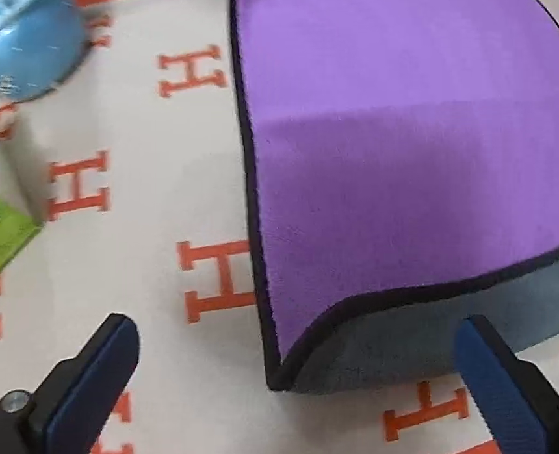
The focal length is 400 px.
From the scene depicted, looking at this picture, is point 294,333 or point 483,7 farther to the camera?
point 483,7

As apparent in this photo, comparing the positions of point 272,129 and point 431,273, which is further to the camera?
point 272,129

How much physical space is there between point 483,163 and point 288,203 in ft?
0.40

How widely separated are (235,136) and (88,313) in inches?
5.34

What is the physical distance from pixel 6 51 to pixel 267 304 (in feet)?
0.81

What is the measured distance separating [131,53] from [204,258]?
0.18 meters

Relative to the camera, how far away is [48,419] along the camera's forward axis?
66 mm

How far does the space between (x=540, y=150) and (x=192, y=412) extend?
0.26m

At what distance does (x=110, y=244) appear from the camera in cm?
21.7

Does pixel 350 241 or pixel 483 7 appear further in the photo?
pixel 483 7

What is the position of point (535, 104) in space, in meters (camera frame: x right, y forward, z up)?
(0.183, 0.234, 0.086)

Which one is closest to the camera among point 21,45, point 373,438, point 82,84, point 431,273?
point 373,438

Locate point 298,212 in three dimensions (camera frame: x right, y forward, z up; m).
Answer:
(0.010, 0.214, 0.008)

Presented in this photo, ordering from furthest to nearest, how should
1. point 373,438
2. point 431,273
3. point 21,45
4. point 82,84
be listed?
point 82,84, point 21,45, point 431,273, point 373,438

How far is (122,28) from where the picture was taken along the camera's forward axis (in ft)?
0.94

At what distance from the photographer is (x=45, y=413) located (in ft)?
0.22

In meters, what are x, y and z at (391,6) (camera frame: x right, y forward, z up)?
(0.088, 0.272, 0.173)

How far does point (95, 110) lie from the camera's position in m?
0.26

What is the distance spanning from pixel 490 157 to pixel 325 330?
15.2 centimetres

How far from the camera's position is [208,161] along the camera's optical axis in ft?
0.76

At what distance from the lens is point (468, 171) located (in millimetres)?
218

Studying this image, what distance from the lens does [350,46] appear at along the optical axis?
0.841 ft

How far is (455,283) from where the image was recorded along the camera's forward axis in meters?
0.19
